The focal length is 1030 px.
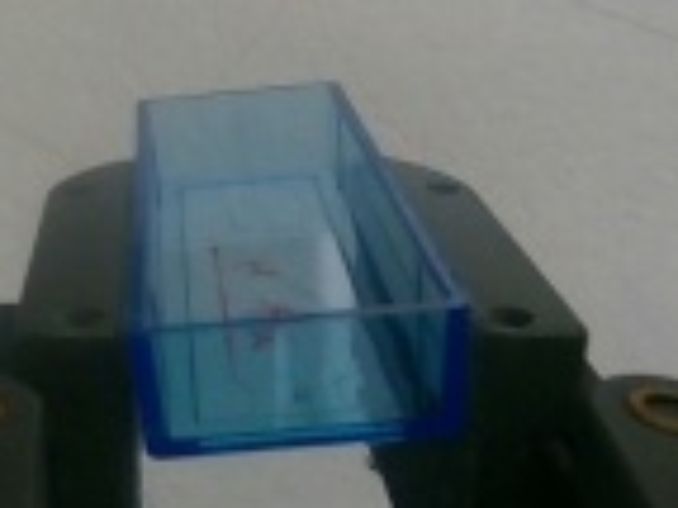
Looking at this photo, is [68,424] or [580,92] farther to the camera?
[580,92]

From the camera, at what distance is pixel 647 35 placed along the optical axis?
22.8cm

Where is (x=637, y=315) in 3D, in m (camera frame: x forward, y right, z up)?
(0.196, 0.052, -0.011)

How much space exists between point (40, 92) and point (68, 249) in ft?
0.48

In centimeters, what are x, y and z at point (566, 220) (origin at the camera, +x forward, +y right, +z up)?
(20.6, 4.2, 0.7)

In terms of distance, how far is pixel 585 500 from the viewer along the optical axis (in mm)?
75

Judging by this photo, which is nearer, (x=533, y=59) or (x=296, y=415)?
(x=296, y=415)

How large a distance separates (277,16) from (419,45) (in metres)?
0.03

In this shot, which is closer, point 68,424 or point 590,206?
point 68,424

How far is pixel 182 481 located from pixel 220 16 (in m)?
0.11

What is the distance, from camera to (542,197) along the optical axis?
0.21 meters

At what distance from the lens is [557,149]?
0.21 meters

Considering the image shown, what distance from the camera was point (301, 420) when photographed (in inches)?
3.03

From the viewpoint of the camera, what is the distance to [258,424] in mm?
77

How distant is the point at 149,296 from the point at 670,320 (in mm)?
135

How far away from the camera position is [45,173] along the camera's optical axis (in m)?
0.21

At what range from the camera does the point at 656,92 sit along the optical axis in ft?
0.72

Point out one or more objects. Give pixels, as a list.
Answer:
- clear blue box-shaped cap (291, 272)
